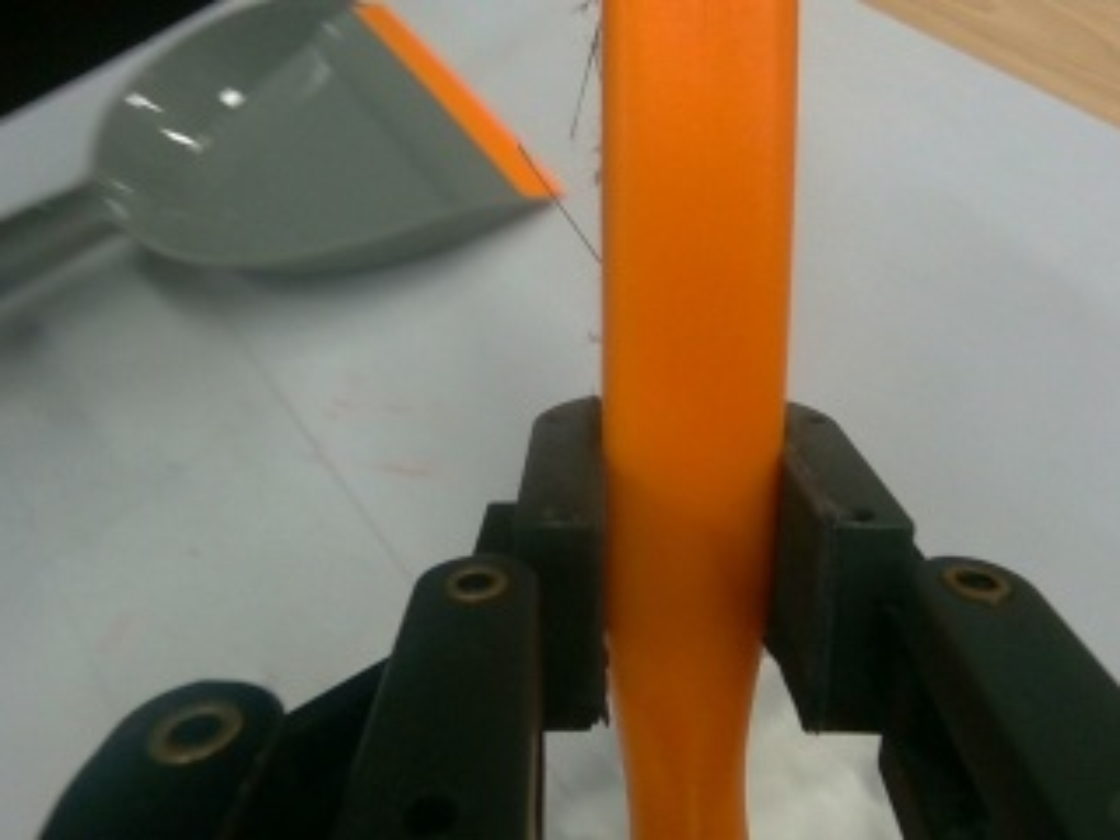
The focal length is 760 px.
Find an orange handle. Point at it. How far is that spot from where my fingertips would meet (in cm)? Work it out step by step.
Where the fingertips would meet: pixel (670, 477), depth ≈ 11.2 cm
Orange handle: pixel (701, 54), depth ≈ 8.1 cm
Forward = object depth - fingertip depth = 8.1 - 11.2 = -3.1 cm
Right of the fingertips ≈ 0.1 cm
Down from the fingertips ≈ -4.8 cm
Distance = sqrt(forward^2 + right^2 + down^2) = sqrt((-3.1)^2 + 0.1^2 + (-4.8)^2) = 5.7 cm
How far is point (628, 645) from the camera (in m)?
0.094
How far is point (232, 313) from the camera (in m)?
0.291
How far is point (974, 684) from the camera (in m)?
0.058
